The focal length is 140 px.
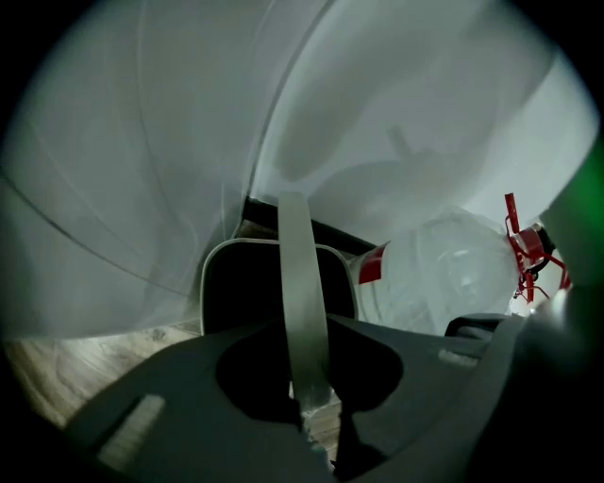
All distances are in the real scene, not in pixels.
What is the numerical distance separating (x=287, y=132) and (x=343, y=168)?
12.7 cm

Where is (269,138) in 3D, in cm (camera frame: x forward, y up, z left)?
(21.7, 18.5, 6.2)

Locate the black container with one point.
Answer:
(245, 292)

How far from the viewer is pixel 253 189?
326 millimetres

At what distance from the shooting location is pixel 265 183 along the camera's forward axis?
0.31m

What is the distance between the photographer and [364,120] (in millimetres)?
175

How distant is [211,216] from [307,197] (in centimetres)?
23.4

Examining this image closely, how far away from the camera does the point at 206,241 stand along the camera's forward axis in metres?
0.17

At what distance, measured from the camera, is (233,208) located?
24.4 cm

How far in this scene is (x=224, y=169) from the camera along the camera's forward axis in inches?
5.08

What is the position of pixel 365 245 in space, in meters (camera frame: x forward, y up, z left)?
(0.495, -0.014, -0.223)

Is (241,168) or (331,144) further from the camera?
(331,144)

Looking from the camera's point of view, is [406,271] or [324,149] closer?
[406,271]

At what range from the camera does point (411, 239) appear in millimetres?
214

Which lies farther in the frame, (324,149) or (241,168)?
(324,149)

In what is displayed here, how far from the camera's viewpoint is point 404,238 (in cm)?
23.3

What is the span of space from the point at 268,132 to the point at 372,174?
215mm

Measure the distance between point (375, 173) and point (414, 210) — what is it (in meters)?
0.18
